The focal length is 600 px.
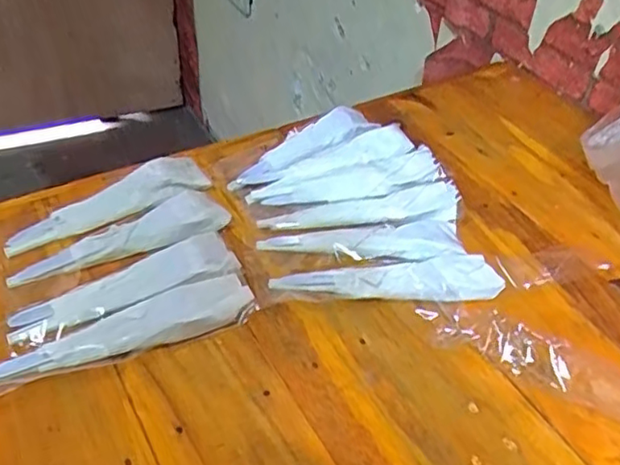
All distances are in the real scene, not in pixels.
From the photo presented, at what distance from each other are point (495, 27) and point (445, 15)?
0.280 ft

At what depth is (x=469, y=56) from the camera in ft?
2.365

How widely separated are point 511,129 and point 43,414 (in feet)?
1.532

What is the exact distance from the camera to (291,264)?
432mm

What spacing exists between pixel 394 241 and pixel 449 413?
0.425ft

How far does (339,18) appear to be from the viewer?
950 mm

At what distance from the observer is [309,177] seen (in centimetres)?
49.3

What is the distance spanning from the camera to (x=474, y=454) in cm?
35.0

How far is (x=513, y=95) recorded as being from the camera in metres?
0.628

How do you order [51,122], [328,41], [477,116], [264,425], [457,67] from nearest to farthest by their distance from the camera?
[264,425] < [477,116] < [457,67] < [328,41] < [51,122]

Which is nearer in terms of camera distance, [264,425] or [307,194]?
[264,425]

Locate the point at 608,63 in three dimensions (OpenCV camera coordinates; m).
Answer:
(0.283, -0.160, 0.573)

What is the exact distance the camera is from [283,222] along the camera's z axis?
0.466 meters

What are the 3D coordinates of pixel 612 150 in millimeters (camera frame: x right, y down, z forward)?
(223, -60, 446)

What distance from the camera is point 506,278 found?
425 millimetres

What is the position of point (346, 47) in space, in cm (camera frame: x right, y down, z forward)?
(6.0, -30.1, 98.5)

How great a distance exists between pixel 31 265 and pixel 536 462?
0.347 meters

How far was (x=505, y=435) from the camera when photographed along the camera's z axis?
0.358 metres

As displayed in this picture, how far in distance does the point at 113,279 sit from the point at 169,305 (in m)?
0.047

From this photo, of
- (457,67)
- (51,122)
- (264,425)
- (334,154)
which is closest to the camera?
(264,425)

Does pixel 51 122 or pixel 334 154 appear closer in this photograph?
pixel 334 154

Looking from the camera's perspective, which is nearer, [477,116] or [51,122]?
[477,116]

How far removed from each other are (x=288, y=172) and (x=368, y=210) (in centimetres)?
7.5
